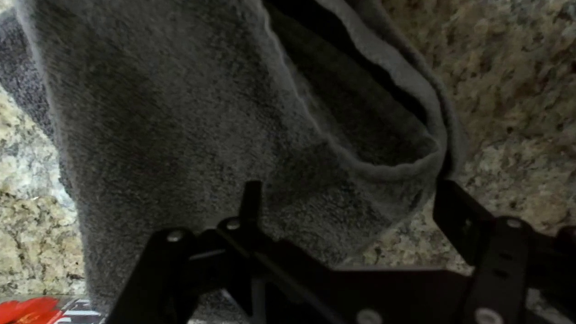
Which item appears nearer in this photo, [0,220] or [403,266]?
[403,266]

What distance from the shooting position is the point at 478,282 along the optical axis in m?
0.081

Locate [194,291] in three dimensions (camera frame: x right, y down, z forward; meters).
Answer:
(-0.031, 0.043, 0.112)

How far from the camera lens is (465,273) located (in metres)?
0.225

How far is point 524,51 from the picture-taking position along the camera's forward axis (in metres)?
0.177

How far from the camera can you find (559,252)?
11.1 centimetres

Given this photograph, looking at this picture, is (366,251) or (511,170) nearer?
(511,170)

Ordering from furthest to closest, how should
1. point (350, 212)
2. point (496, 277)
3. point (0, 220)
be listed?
point (0, 220), point (350, 212), point (496, 277)

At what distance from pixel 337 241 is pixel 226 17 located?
11.6 centimetres

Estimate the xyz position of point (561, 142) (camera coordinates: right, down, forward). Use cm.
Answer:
(15.5, -1.1, 19.0)

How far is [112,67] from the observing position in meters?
0.150

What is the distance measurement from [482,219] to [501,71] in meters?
0.099

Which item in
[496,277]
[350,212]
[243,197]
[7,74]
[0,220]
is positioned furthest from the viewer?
[0,220]

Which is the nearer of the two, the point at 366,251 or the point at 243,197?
the point at 243,197

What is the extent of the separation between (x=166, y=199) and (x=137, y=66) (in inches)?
2.54

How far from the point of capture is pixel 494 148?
195mm

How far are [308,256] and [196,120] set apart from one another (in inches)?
3.82

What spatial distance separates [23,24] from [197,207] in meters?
0.110

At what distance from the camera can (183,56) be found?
0.482ft

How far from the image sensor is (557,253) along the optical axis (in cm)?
11.0

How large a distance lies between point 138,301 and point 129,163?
3.73 inches

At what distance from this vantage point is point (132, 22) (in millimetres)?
141

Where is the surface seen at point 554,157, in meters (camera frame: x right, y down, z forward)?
(0.153, -0.003, 0.193)
